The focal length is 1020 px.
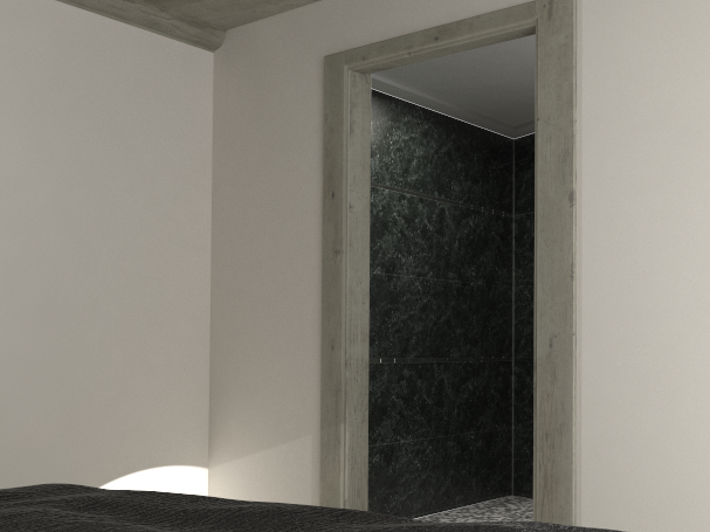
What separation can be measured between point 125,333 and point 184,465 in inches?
29.5

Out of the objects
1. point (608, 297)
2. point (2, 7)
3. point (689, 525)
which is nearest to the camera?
point (689, 525)

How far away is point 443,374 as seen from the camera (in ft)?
23.6

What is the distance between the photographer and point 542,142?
395 cm

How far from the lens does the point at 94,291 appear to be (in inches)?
201

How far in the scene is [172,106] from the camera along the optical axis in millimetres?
5516

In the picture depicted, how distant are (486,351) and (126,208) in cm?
322

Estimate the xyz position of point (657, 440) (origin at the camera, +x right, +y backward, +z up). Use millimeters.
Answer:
(1071, -3533, -626)

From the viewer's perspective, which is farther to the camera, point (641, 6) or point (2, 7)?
point (2, 7)

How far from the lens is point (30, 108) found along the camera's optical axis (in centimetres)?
493

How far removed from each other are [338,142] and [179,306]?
4.12 ft

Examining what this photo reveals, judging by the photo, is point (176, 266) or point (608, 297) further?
point (176, 266)

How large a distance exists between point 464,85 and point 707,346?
3.55 metres

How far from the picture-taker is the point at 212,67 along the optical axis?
18.8 feet

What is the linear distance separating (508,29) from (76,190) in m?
2.15

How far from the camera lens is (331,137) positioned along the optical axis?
4936mm

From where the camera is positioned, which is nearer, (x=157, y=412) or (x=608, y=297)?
(x=608, y=297)

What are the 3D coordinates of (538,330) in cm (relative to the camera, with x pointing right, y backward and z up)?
(70, -391, -25)

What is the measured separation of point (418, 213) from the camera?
7.05 metres

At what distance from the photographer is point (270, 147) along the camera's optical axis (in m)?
5.31

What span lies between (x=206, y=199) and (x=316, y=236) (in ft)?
2.92

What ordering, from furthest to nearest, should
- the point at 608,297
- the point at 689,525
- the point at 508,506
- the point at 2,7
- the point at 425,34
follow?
the point at 508,506, the point at 2,7, the point at 425,34, the point at 608,297, the point at 689,525

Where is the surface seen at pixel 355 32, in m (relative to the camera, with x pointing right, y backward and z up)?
(0.01, -4.88, 1.07)
